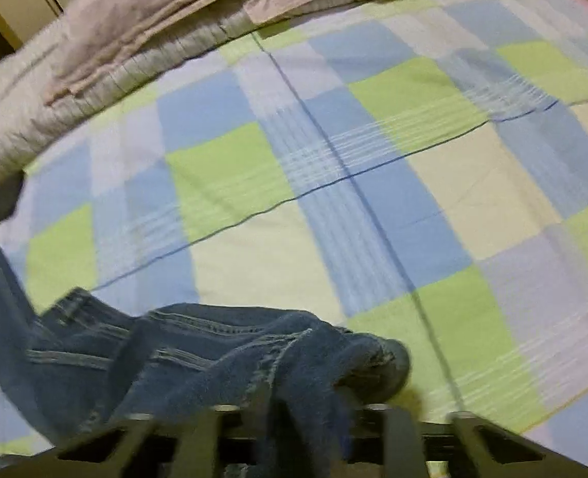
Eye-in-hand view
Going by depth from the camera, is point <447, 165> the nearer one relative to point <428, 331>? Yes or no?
no
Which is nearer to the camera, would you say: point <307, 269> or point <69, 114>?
Closer: point <307, 269>
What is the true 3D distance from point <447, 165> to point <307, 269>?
Straight line: 23 cm.
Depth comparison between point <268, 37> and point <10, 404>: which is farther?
Point <268, 37>, it's more distant.
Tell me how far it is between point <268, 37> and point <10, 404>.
Close to 82 cm.
